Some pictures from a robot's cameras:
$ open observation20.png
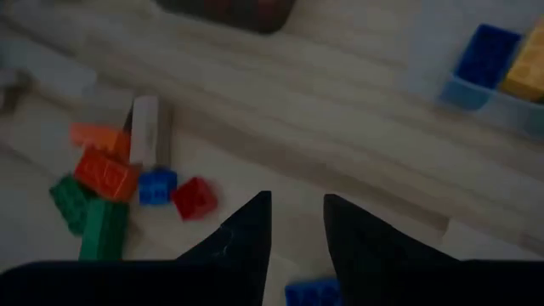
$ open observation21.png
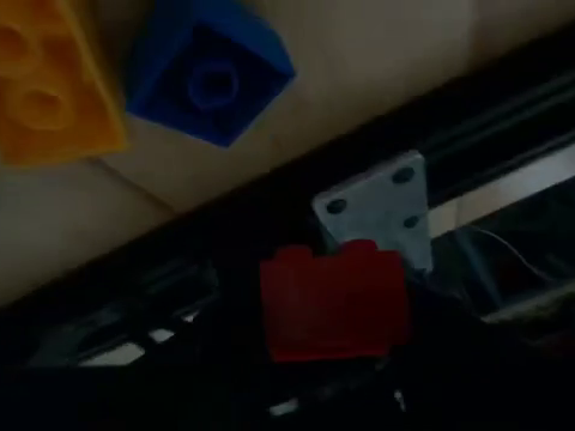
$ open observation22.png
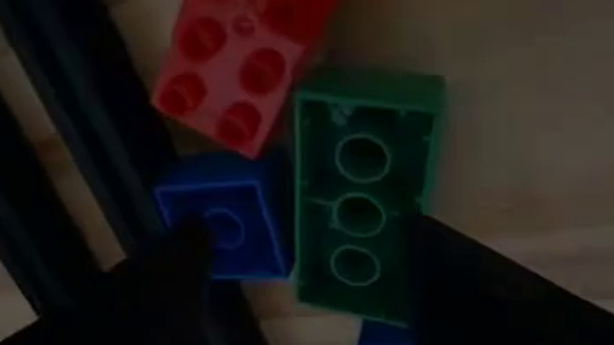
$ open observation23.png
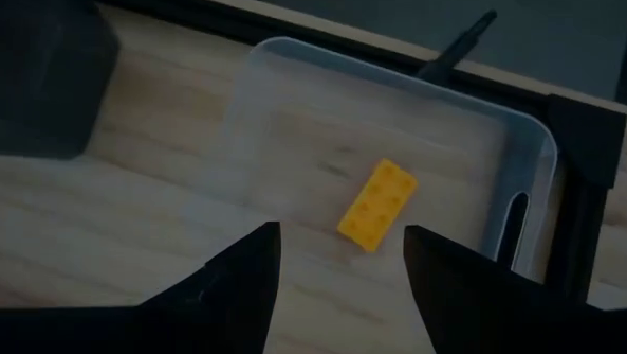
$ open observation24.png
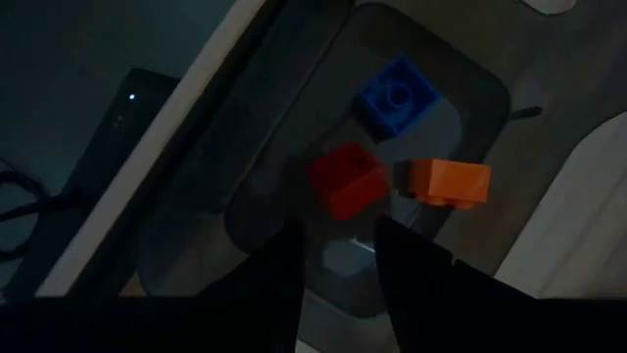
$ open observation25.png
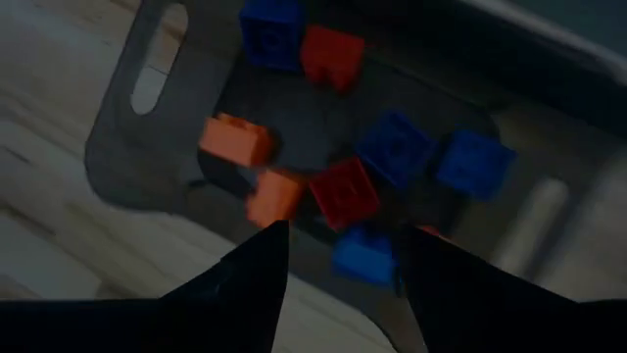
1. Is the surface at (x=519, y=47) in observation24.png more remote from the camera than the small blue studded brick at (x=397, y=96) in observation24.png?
yes
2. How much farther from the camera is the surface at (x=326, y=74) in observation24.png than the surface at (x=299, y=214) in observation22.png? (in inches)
1.9 in
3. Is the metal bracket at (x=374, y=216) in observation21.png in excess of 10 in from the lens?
no
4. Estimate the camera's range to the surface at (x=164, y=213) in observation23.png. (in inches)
11.0 in
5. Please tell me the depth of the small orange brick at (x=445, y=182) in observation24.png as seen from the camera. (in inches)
6.3 in
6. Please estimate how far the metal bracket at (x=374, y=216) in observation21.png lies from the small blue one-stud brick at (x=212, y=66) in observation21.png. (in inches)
4.7 in
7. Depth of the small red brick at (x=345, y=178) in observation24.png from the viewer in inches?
6.4 in
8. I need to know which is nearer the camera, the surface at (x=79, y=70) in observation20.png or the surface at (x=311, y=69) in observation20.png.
the surface at (x=311, y=69) in observation20.png
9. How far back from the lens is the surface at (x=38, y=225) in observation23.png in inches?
11.0 in
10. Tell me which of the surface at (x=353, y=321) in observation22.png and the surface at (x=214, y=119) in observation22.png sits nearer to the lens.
the surface at (x=214, y=119) in observation22.png
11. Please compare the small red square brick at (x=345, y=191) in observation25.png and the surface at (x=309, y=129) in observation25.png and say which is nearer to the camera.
the small red square brick at (x=345, y=191) in observation25.png
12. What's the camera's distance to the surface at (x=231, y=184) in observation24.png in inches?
7.5 in
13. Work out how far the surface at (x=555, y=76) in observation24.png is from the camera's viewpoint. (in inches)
7.8 in
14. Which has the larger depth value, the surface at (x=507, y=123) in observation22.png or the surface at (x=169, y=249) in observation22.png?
the surface at (x=507, y=123) in observation22.png
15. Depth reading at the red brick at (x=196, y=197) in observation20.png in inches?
10.1 in
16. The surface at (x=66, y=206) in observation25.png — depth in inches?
9.6 in
